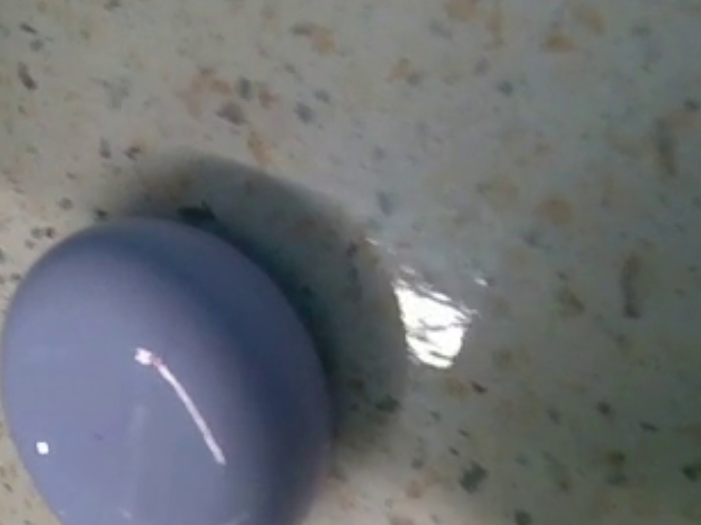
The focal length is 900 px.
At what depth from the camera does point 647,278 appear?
0.303 feet

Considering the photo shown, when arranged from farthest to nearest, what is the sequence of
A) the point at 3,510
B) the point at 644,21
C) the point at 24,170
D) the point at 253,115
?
1. the point at 3,510
2. the point at 24,170
3. the point at 253,115
4. the point at 644,21

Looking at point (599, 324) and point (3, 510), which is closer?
point (599, 324)

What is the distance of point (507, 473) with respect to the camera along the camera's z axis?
105mm

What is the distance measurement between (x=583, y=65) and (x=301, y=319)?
0.139 feet

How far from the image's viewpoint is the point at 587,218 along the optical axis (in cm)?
9.4

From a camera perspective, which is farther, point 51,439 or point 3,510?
point 3,510

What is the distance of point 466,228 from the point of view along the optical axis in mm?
100

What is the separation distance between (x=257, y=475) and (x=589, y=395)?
0.04 metres

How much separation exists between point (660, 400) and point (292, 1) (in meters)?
0.06

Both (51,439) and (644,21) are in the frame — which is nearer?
(644,21)

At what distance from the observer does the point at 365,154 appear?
0.341ft

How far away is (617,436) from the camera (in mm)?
97

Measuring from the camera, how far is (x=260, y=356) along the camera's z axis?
101mm

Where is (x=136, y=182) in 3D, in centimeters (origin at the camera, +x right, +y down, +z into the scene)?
(-2.9, -1.1, 12.2)

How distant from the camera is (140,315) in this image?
10.2 centimetres

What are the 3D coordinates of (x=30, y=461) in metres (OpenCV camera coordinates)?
(-0.044, 0.027, 0.117)

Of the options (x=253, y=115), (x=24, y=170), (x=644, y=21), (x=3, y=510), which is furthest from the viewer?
(x=3, y=510)

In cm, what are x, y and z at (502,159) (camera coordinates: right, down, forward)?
(1.5, -1.0, 9.6)

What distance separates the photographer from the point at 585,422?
0.10 m

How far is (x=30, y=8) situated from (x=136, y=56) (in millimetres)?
20

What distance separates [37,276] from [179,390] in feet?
0.08
